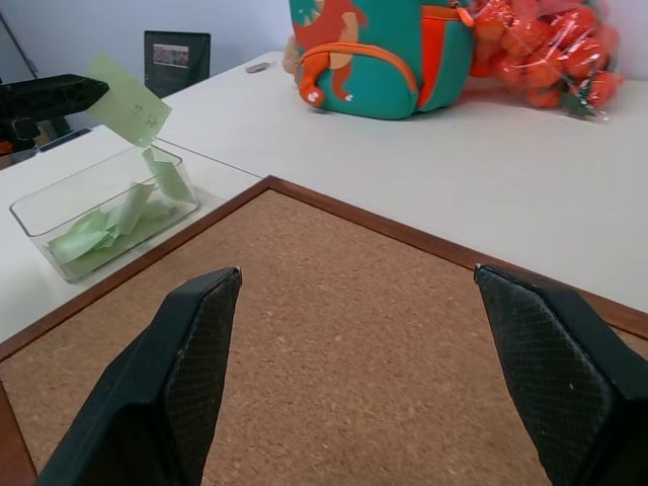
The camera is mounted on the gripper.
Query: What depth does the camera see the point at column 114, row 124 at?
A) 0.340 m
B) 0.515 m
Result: A)
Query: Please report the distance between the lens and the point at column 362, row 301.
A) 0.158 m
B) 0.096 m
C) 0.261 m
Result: C)
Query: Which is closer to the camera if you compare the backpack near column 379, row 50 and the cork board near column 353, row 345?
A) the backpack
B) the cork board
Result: B)
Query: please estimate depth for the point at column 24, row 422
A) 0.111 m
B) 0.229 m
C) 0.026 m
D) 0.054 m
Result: B)
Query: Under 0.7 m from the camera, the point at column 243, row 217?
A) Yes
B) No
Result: A)
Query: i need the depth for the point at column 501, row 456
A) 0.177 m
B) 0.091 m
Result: A)
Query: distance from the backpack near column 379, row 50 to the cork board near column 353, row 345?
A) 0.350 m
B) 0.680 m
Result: A)
